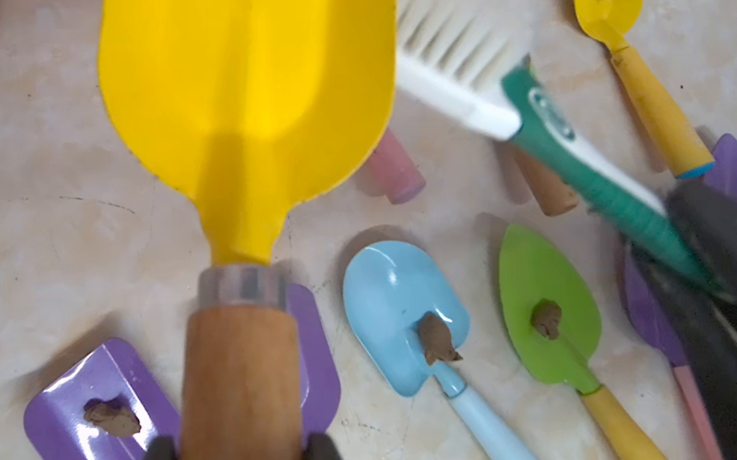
Which is further off, the surface at (463, 361) or the surface at (249, 187)? The surface at (463, 361).
Which is further off, the surface at (235, 1) or the surface at (727, 170)? The surface at (727, 170).
Which is further off, the surface at (643, 317) or the surface at (194, 24)? The surface at (643, 317).
Can you tell if the surface at (495, 334) is more than 60 centimeters away from the camera? Nope.
Straight-line distance, the surface at (495, 334) to the surface at (235, 1)? 31.2 centimeters.
how far between the surface at (194, 24) and the surface at (249, 187) 4.0 centimeters.
